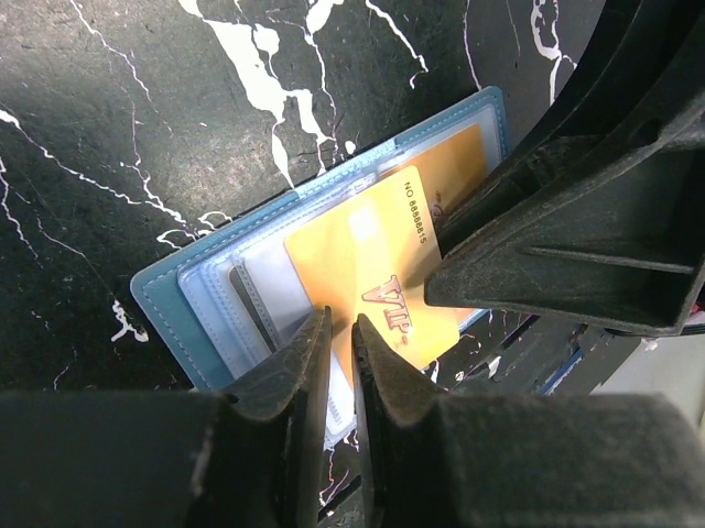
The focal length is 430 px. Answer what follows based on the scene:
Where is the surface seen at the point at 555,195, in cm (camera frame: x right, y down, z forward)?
(6.4, -2.2, 12.9)

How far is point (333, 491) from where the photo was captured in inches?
7.92

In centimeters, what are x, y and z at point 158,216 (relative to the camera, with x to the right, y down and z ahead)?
(-5.2, -1.4, 12.1)

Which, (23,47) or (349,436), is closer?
(23,47)

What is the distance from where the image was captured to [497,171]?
15.8cm

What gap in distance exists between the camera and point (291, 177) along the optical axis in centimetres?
14.1

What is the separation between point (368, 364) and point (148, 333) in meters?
0.072

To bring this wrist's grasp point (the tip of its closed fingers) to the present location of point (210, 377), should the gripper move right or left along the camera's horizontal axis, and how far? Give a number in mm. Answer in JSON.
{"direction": "left", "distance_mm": 41}

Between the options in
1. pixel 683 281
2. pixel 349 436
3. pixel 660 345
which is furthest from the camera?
pixel 660 345

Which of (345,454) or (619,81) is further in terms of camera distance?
(345,454)

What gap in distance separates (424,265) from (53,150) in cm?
12.2

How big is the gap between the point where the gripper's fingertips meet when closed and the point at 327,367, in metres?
0.017

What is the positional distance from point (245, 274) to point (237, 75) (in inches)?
2.28

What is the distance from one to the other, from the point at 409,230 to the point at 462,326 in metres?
0.082

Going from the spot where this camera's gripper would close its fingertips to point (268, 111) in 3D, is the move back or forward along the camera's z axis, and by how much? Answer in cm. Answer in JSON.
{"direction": "back", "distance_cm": 1.9}

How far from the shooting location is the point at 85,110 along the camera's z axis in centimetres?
10.4

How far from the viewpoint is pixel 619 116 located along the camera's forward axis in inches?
5.35

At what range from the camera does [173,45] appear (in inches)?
4.36

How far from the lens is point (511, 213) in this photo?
0.456ft

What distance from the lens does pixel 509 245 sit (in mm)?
141

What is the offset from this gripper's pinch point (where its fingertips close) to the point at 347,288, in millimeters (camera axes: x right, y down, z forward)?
(3, -11, 2)

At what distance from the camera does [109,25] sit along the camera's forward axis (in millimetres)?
102

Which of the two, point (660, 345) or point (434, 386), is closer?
point (434, 386)

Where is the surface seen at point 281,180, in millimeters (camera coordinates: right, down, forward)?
(-20, -28, 139)

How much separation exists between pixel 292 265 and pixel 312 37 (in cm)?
7.0

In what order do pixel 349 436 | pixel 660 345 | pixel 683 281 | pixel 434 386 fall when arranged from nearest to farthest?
1. pixel 434 386
2. pixel 683 281
3. pixel 349 436
4. pixel 660 345

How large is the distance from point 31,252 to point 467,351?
0.195 meters
